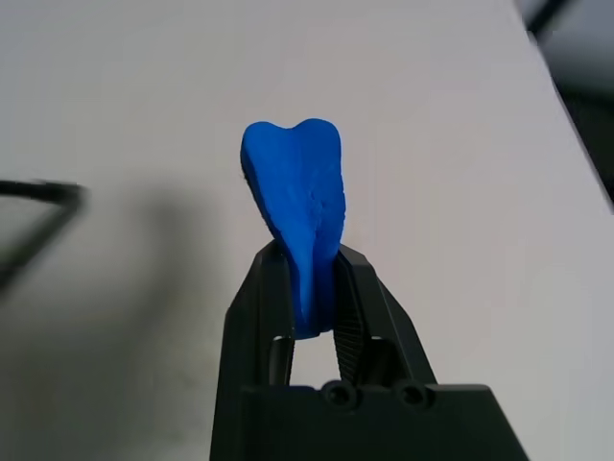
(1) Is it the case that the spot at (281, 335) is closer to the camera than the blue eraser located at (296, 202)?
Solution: yes
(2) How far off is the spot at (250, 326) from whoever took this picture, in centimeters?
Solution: 9cm.
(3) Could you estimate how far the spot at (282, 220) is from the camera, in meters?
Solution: Around 0.11m.
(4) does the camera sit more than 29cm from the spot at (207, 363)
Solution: no
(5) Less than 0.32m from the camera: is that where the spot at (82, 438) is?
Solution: yes
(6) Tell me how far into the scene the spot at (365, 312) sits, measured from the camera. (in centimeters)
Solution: Roughly 9cm.
